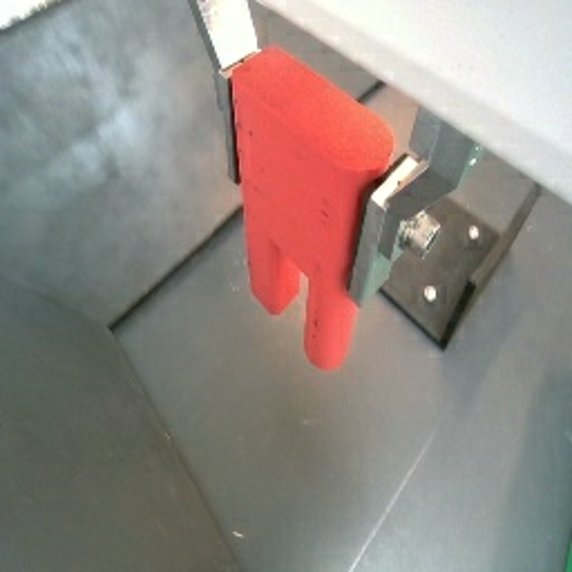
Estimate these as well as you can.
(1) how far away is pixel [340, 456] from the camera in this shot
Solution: 27.1 cm
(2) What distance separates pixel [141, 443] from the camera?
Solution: 25.9 cm
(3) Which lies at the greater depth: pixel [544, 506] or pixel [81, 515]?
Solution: pixel [544, 506]
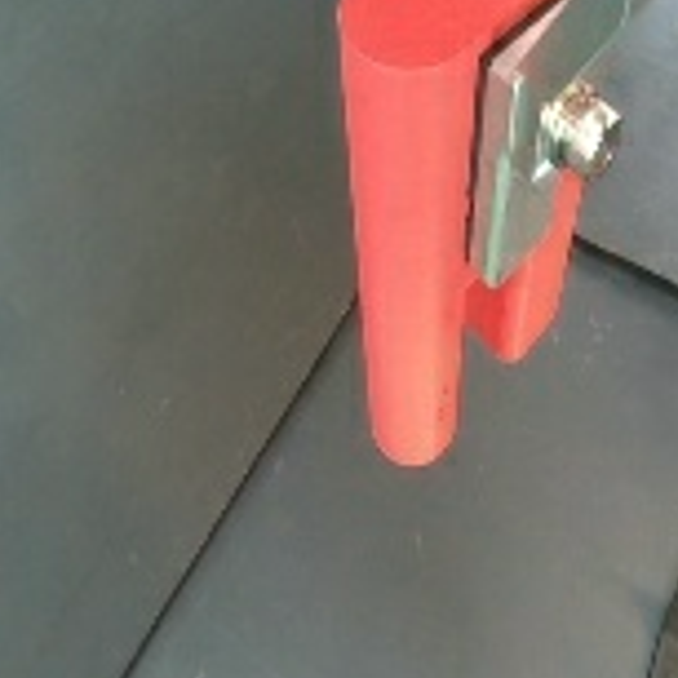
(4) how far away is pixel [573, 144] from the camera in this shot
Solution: 11.6 cm
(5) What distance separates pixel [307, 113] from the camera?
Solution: 39.7 cm
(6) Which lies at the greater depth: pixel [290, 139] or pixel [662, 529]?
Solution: pixel [290, 139]
